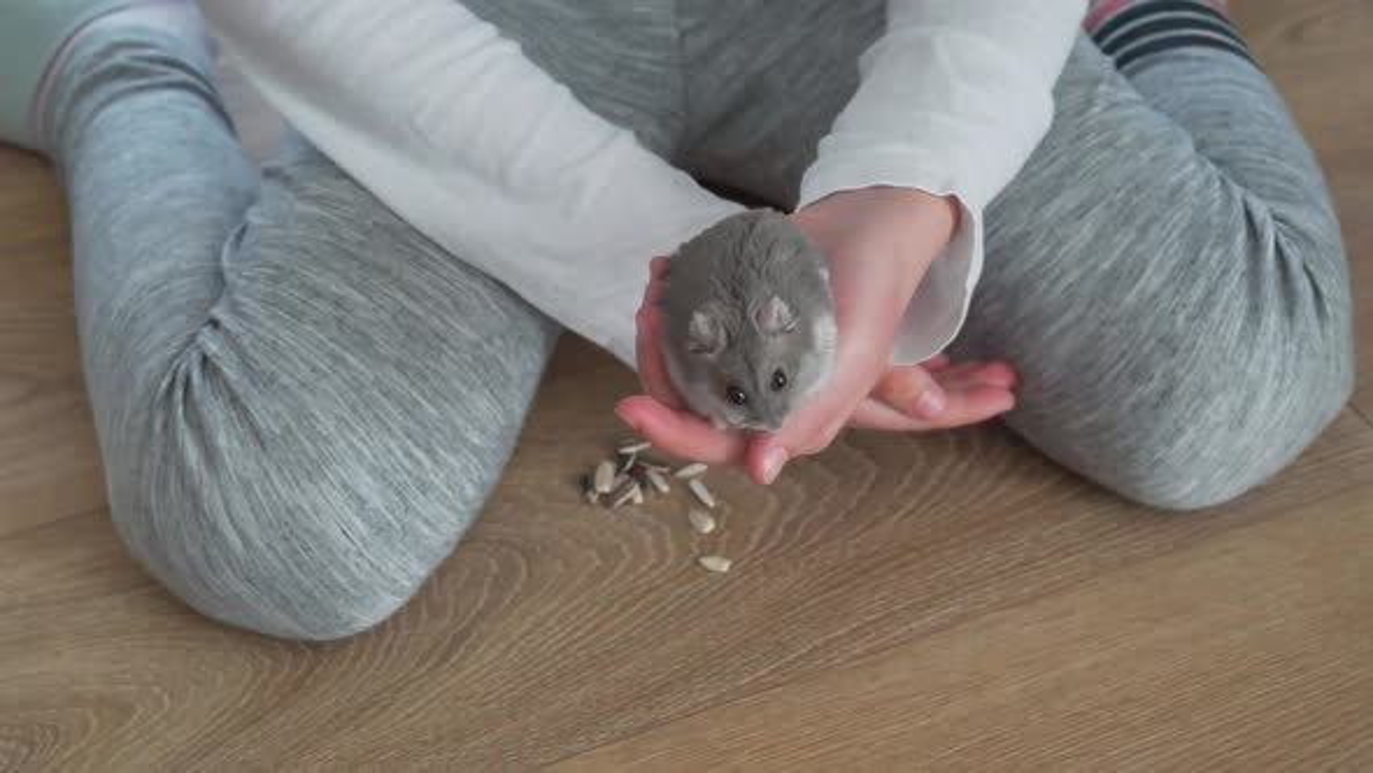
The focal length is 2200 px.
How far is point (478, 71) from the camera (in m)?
0.892
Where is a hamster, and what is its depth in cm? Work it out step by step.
Location: (748, 320)
Endpoints: (743, 429), (752, 210)
Size in pixels = √((752 - 743)² + (429 - 210)²) = 219 px
Actual size ≈ 7.5 cm
Depth = focal length × actual size / size in pixels = 2200 × 7.5 / 219 = 75.3 cm
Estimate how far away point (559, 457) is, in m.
0.961
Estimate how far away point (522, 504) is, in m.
0.940
